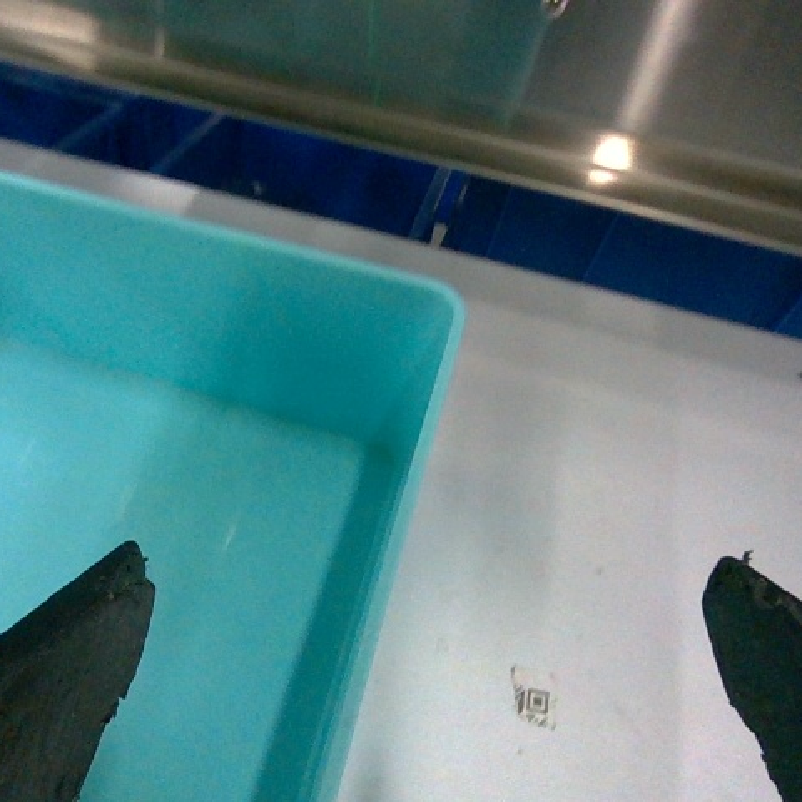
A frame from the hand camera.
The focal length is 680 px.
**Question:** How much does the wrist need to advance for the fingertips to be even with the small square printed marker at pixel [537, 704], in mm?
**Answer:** Approximately 83 millimetres.

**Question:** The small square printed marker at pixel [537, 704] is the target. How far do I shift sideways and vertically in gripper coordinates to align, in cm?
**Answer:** 5.1 centimetres right, 14.4 centimetres down.

